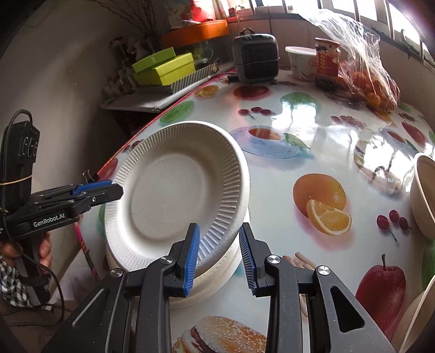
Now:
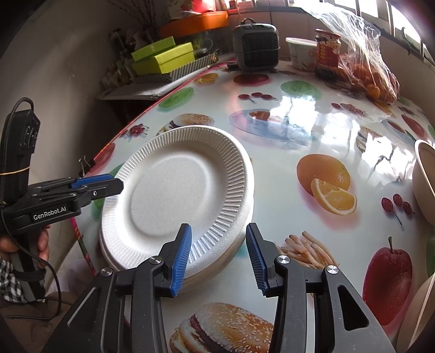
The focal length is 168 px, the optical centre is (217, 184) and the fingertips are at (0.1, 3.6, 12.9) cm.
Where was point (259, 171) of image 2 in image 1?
[257, 192]
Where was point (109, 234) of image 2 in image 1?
[113, 241]
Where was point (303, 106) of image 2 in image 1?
[302, 121]
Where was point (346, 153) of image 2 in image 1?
[343, 171]
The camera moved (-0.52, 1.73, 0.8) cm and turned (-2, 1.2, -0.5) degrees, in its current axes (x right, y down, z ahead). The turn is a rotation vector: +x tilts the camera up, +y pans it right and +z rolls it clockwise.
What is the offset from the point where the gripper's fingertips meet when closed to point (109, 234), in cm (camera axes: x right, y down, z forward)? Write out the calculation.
Same point in image 1: (113, 241)
Lens distortion: too large to triangulate
Depth by eye ≈ 14.3 cm
Right of the camera ≈ -11.3 cm
Down from the camera ≈ 5.2 cm
From the fingertips = (right, down, depth) - fingertips = (-11.3, 5.2, 14.3) - (0.1, 3.6, 12.9) = (-11.4, 1.6, 1.4) cm
Between the fingers? no
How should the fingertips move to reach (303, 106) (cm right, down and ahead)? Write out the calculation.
Same point in image 1: (302, 121)
Lens distortion: too large to triangulate
Depth by eye ≈ 22.9 cm
Right of the camera ≈ 14.2 cm
Down from the camera ≈ -13.0 cm
From the fingertips = (right, down, depth) - fingertips = (14.2, -13.0, 22.9) - (0.1, 3.6, 12.9) = (14.1, -16.6, 10.0) cm
Between the fingers? no
